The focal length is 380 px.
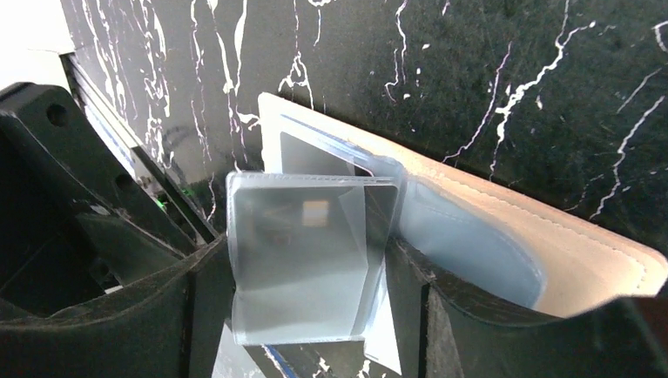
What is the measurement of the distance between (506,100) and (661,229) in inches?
1.82

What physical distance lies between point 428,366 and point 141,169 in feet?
1.27

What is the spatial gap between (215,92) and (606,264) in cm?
20.4

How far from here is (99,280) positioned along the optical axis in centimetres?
16.3

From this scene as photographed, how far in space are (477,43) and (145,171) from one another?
1.223 feet

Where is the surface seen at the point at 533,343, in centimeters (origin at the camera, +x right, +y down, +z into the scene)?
(2.7, 2.1, 5.0)

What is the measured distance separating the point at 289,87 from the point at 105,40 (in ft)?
0.94

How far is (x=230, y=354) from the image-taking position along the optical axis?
1.385ft

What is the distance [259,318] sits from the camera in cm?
15.2

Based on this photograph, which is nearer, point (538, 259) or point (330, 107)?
point (538, 259)

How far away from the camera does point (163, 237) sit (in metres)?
0.14

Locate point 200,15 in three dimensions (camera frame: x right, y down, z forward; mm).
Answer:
(-73, -94, 206)

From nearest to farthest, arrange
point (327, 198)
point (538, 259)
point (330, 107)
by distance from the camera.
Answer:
point (538, 259), point (327, 198), point (330, 107)

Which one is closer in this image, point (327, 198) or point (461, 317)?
point (461, 317)

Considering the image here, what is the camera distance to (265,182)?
12.3 centimetres

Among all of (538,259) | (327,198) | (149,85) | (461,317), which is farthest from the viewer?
(149,85)

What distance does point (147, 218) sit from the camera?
0.14 metres

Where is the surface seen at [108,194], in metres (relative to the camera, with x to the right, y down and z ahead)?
(-0.081, 0.002, 0.133)

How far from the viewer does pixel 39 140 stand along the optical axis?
0.12 metres

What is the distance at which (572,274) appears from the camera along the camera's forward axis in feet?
0.33

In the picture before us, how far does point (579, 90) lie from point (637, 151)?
1.8 cm

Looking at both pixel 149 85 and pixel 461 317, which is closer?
pixel 461 317

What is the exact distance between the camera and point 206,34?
0.682 feet
